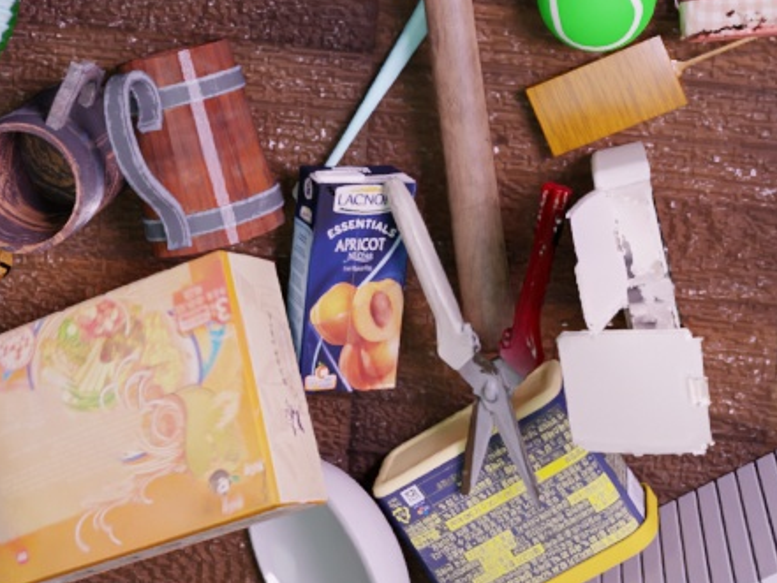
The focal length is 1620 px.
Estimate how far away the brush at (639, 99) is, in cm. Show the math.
Edges: (538, 124), (758, 38)
Physical size across the line of sight ≈ 13.5 cm
Size in the image = √((758 − 538)² + (124 − 38)²) = 236 px
Depth = focal length × physical size ÷ size in the image = 1620 × 13.5 ÷ 236 = 92.7 cm
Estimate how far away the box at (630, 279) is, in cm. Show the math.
Edges: (598, 150), (648, 455)
Physical size across the line of sight ≈ 16.6 cm
Size in the image = √((648 − 598)² + (455 − 150)²) = 309 px
Depth = focal length × physical size ÷ size in the image = 1620 × 16.6 ÷ 309 = 87.0 cm
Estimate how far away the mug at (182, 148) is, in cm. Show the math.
Edges: (159, 53), (221, 248)
Physical size across the line of sight ≈ 11.6 cm
Size in the image = √((221 − 159)² + (248 − 53)²) = 205 px
Depth = focal length × physical size ÷ size in the image = 1620 × 11.6 ÷ 205 = 91.7 cm
